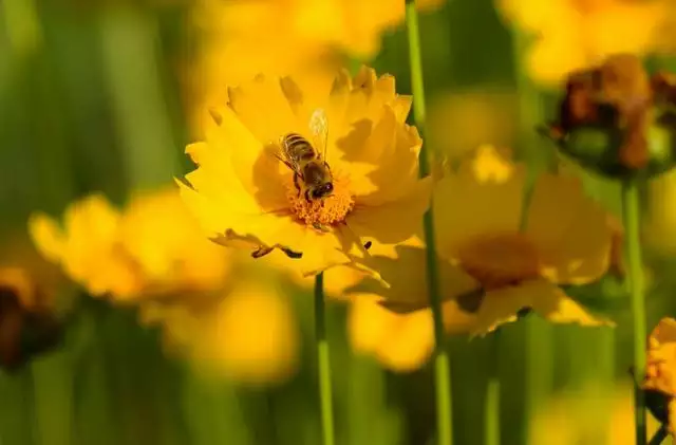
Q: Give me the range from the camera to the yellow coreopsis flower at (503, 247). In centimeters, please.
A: 33.7 cm.
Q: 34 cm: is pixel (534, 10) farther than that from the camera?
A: Yes.
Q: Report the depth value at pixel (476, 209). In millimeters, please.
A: 353 mm.
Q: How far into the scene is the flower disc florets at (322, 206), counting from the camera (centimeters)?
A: 31.3 cm.
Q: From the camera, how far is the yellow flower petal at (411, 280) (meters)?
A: 0.320 m.
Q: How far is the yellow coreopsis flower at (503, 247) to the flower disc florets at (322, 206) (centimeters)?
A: 4.0 cm.
